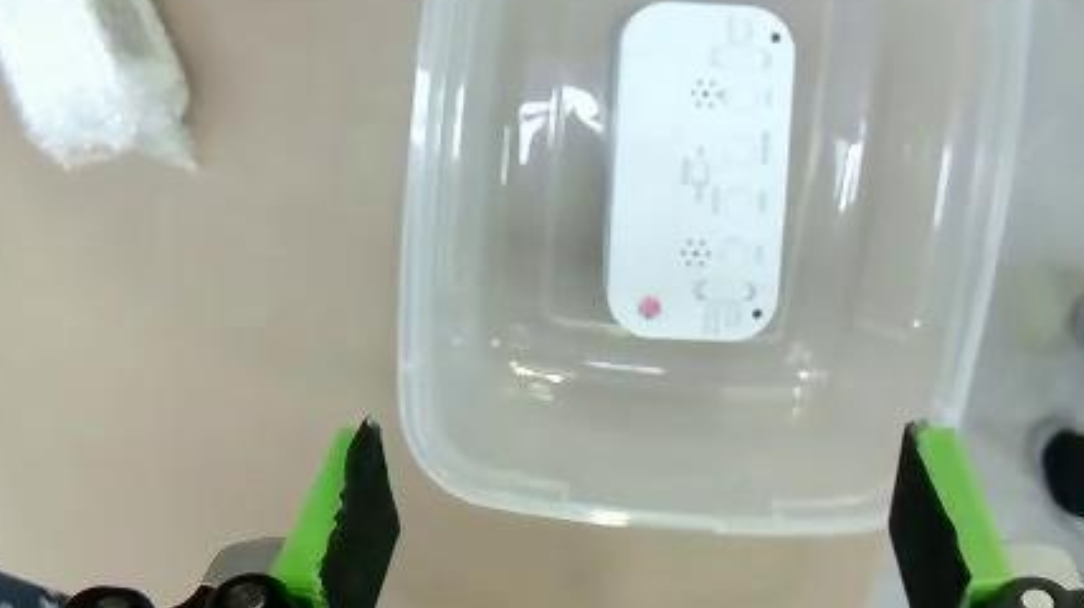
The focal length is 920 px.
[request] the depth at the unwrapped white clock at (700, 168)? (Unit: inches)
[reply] That's 14.2 inches.
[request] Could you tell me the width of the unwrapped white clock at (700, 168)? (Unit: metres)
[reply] Something like 0.071 metres.
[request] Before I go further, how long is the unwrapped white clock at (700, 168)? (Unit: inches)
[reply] About 5.3 inches, I think.
